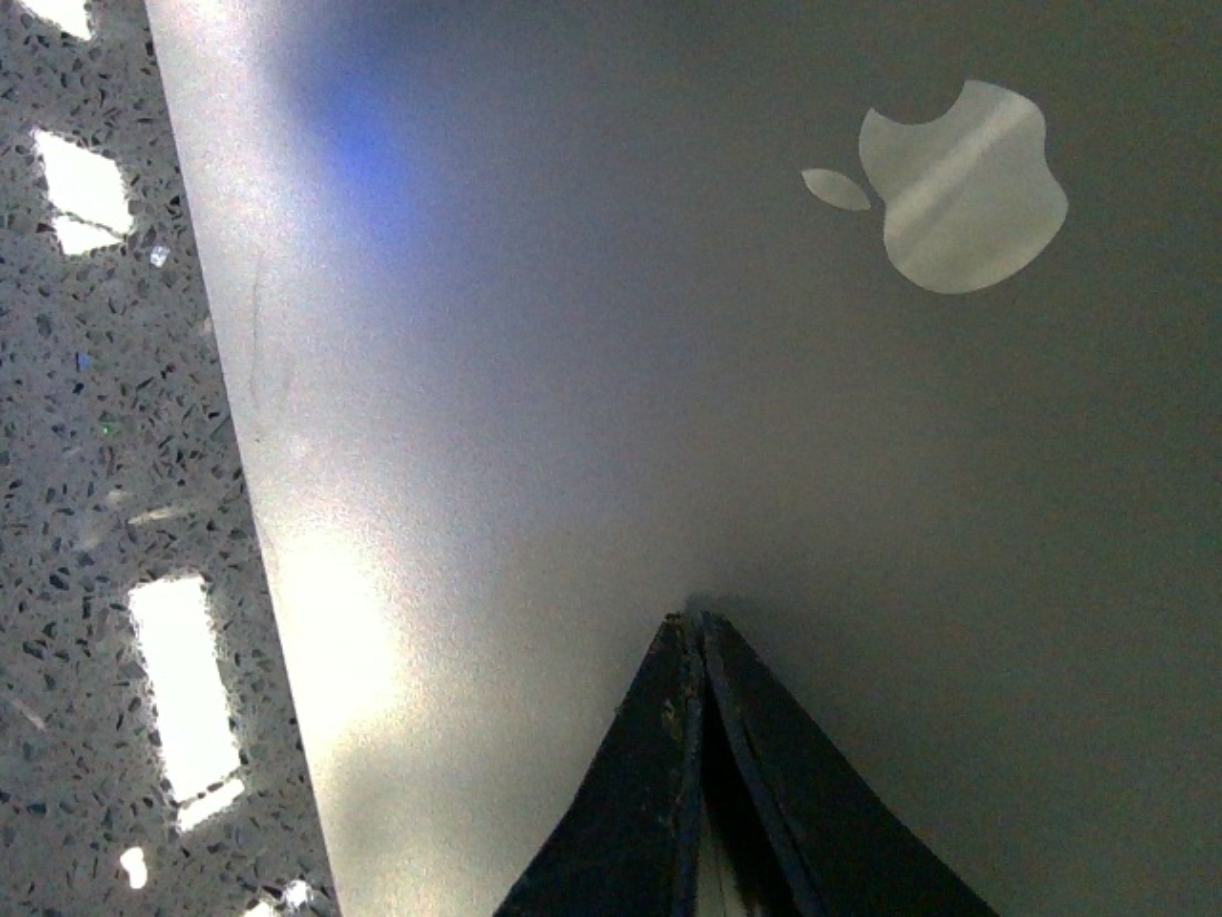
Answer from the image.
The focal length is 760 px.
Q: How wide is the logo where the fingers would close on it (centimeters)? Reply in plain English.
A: I'd say 2.5 centimeters.
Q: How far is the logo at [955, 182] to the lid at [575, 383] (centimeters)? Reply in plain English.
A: My estimate is 6.2 centimeters.
